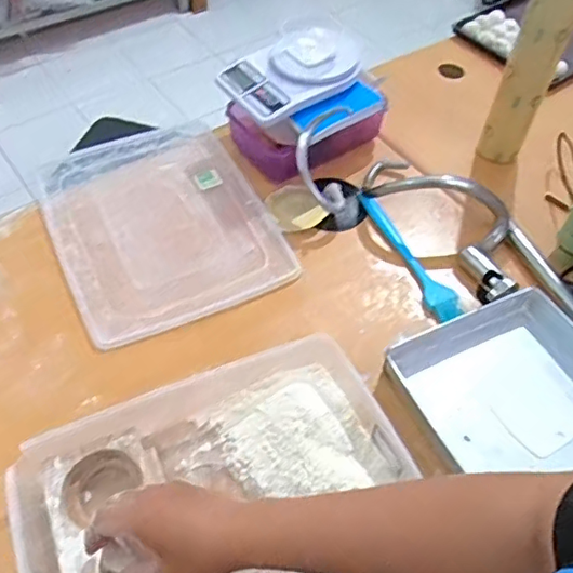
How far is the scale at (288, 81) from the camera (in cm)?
86.5
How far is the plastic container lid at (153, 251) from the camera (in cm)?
85.9
